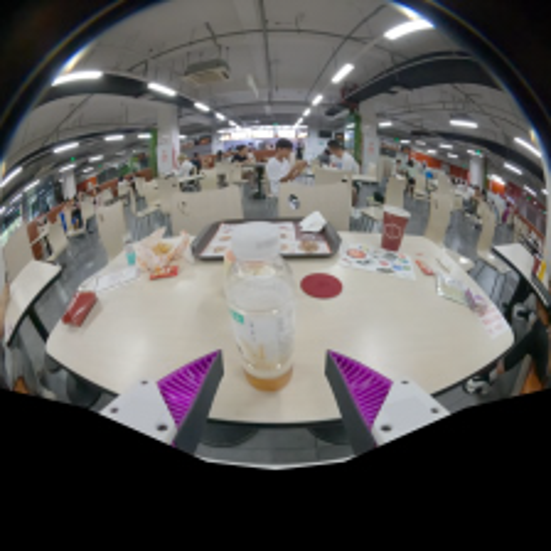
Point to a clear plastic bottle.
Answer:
(261, 321)

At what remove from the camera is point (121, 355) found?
28.4 cm

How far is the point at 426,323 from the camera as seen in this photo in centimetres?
33.1

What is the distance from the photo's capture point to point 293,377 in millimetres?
270

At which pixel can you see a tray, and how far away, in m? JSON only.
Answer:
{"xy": [291, 244], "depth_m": 0.613}

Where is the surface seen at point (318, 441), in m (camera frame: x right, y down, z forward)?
(0.192, 0.749, 0.730)

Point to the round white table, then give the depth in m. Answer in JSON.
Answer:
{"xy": [419, 345], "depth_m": 0.290}

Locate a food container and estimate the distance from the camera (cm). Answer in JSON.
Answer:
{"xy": [161, 254], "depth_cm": 53.0}

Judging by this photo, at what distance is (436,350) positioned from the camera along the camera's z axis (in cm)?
27.2

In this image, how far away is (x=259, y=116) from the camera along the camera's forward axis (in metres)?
6.21

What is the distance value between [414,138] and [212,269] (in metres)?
8.32

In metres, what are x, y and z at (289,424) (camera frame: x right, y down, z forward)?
(0.016, 0.182, 0.215)

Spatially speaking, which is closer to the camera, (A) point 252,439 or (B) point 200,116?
(A) point 252,439

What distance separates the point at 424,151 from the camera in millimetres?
5180

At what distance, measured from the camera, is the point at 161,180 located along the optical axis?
6.659 feet

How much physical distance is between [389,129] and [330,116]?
2225 millimetres

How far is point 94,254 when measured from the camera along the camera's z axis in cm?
269.8

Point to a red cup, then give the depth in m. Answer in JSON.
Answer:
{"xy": [392, 232], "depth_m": 0.562}

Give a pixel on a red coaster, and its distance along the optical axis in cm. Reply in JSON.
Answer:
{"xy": [321, 286], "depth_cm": 44.9}

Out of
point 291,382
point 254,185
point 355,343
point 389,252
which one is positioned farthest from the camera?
point 254,185

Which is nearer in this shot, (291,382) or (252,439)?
(291,382)

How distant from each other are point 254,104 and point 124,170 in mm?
5161

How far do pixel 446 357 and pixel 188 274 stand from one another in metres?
0.59
